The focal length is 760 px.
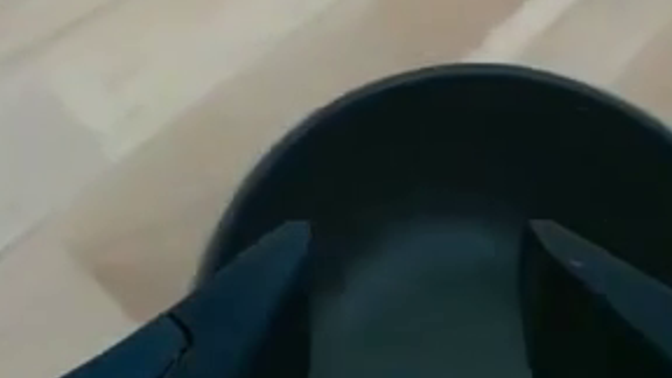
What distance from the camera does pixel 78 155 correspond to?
0.245m

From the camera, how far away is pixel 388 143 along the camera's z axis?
0.651 feet

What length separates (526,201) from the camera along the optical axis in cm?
22.2

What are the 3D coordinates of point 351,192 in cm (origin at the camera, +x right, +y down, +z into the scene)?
(0.4, 0.1, 20.2)

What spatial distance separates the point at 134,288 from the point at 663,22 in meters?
0.236

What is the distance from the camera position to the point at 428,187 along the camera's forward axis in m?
0.217

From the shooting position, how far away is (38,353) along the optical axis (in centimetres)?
22.3

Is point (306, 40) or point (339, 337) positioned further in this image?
point (306, 40)

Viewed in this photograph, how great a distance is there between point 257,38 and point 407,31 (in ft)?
0.188

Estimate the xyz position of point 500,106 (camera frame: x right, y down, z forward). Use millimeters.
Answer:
(44, -22, 200)

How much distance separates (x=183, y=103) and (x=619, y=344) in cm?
20.4

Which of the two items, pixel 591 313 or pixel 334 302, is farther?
pixel 334 302

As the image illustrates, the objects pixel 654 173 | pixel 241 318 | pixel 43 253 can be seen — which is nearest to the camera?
pixel 241 318

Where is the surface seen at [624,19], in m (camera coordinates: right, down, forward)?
(0.120, -0.070, 0.306)

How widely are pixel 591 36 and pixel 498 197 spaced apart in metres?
0.116

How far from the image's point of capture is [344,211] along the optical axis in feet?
0.672

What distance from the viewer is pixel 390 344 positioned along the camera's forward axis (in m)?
0.222

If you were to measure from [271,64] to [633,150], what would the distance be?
0.128m

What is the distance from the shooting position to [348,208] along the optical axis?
206 millimetres

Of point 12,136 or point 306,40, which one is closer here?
point 12,136

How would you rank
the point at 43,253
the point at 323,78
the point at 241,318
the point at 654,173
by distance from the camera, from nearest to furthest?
the point at 241,318 → the point at 654,173 → the point at 43,253 → the point at 323,78

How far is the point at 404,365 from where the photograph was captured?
8.72 inches

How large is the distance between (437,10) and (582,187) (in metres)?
0.108
